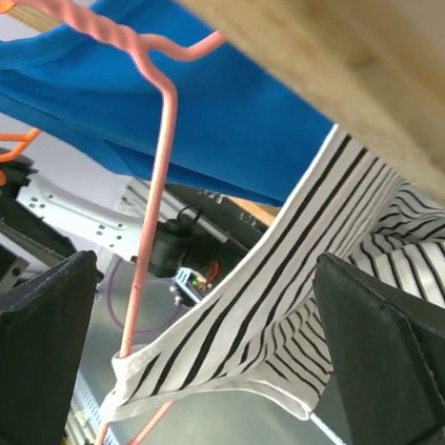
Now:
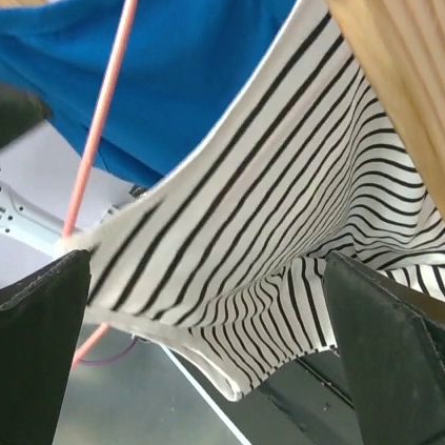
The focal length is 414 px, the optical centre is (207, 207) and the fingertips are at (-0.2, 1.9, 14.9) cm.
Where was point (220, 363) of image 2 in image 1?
[287, 385]
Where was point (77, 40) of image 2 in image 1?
[81, 63]
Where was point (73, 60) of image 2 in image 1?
[80, 85]
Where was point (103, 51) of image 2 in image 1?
[112, 70]
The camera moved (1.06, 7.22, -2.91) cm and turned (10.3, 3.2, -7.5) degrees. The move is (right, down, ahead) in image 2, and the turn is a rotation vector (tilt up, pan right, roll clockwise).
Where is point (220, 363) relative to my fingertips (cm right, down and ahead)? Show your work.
Same point in image 1: (287, 385)
Lens distortion: small
Corrected for the turn = (287, 385) rotated by (-10.3, -3.2, 7.5) degrees = (239, 488)
Parallax in y = 488 − 363 = 125 px
Pixels from centre = 488 − 207 = 281 px
Depth = (focal length × move down − pixels from centre × move ahead) ÷ parallax = (414 × 7.22 − 281 × (-2.91)) ÷ 125 = (2989.08 − (-817.71)) ÷ 125 = 3806.79 ÷ 125 = 30.5 cm
Right of the camera = (x − centre x) × depth ÷ focal length = (220 − 207) × 30.5 ÷ 414 = 1.0 cm
Down from the camera = (y − centre y) × depth ÷ focal length = (363 − 207) × 30.5 ÷ 414 = 11.5 cm
From the fingertips = (right, down, depth) − fingertips = (1.0, 11.5, 30.5) − (-0.2, 1.9, 14.9) = (1.2, 9.6, 15.6) cm
Between the fingers? no
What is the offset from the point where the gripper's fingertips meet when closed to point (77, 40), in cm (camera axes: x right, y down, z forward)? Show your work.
Same point in image 1: (81, 63)
Lens distortion: small
Corrected for the turn = (81, 63) rotated by (-10.3, -3.2, 7.5) degrees = (77, 124)
Parallax in y = 124 − 40 = 84 px
Pixels from centre = 124 − 207 = -83 px
Depth = (focal length × move down − pixels from centre × move ahead) ÷ parallax = (414 × 7.22 − (-83) × (-2.91)) ÷ 84 = (2989.08 − 241.53) ÷ 84 = 2747.55 ÷ 84 = 32.7 cm
Right of the camera ≈ -10.4 cm
Down from the camera ≈ -13.3 cm
From the fingertips = (right, down, depth) − fingertips = (-10.4, -13.3, 32.7) − (-0.2, 1.9, 14.9) = (-10.2, -15.2, 17.8) cm
Between the fingers? no
